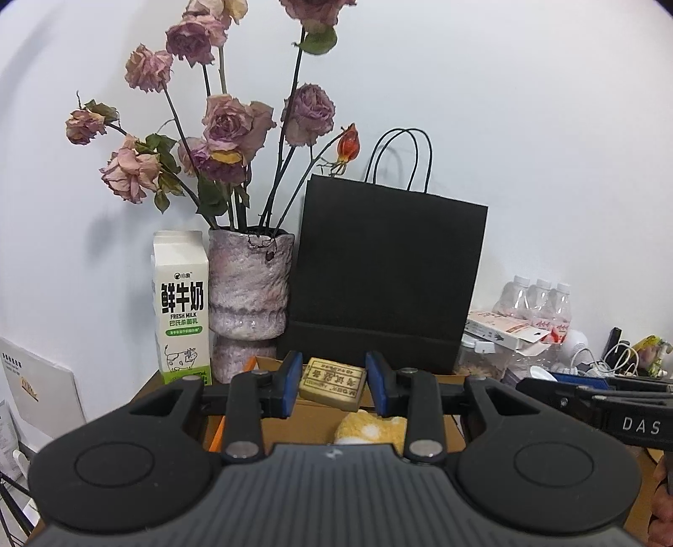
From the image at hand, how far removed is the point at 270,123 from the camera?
0.302 metres

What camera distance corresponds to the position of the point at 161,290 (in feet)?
1.145

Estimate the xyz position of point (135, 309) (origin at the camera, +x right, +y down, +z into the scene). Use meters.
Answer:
(-0.398, 0.059, 0.534)

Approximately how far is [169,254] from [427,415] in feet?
1.231

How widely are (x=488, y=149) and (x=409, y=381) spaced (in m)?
0.538

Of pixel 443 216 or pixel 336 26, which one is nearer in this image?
pixel 443 216

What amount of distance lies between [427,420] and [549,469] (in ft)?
0.112

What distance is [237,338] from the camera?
1.354ft

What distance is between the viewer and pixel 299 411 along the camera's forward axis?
0.420 meters

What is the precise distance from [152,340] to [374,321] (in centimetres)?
44.4

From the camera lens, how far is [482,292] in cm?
54.9

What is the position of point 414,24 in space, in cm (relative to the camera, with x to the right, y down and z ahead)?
(14.9, -48.0, 43.1)

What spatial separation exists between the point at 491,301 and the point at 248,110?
0.524 metres

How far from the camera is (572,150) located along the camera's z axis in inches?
19.10

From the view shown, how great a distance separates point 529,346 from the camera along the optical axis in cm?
39.7

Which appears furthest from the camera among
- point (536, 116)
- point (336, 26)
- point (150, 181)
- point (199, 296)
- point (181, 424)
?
point (536, 116)

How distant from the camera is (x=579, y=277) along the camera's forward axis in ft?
1.794

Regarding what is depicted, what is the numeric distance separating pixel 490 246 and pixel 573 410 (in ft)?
1.508

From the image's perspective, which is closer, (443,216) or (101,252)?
(443,216)

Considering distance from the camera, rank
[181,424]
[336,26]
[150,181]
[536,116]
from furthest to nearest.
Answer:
[536,116]
[336,26]
[150,181]
[181,424]

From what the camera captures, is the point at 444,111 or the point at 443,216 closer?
the point at 443,216

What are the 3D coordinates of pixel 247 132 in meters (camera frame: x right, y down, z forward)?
(-0.089, -0.150, 0.286)

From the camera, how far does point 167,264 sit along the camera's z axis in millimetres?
349
